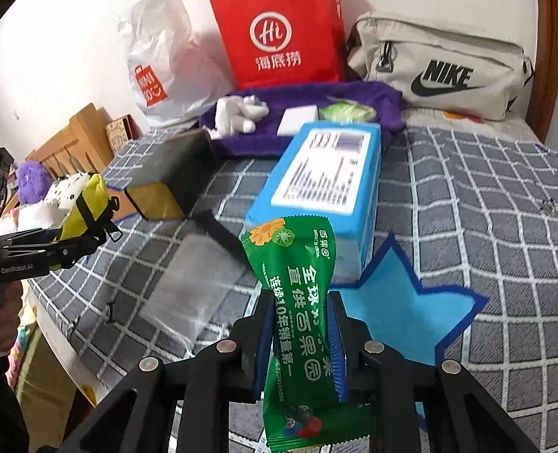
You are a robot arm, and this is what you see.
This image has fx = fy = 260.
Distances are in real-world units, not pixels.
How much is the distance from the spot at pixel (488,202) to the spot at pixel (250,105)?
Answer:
Approximately 38.1 cm.
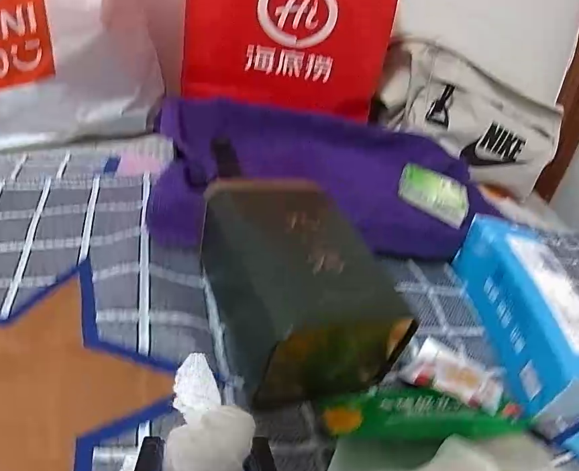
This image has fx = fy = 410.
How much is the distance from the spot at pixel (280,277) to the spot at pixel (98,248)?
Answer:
Approximately 14.2 cm.
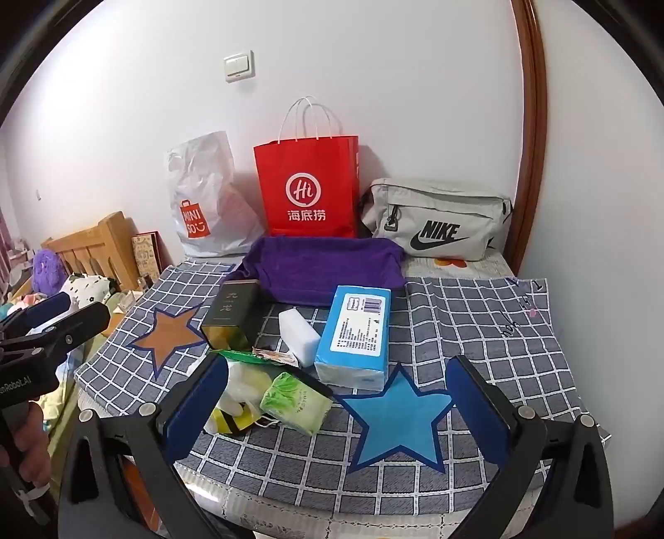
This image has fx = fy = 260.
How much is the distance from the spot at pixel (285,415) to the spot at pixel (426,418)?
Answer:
Approximately 17.5 cm.
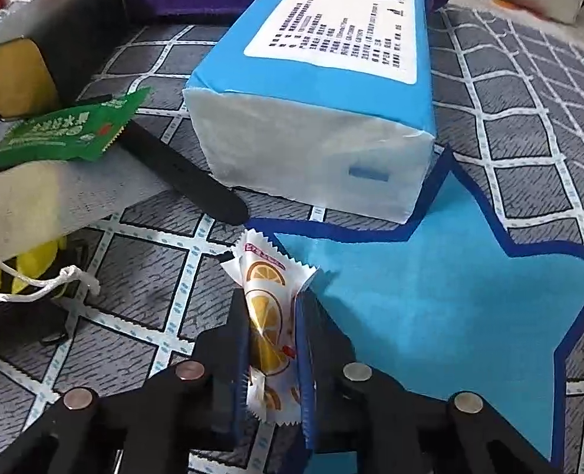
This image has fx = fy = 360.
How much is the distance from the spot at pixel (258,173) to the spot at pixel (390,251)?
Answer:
Approximately 6.1 cm.
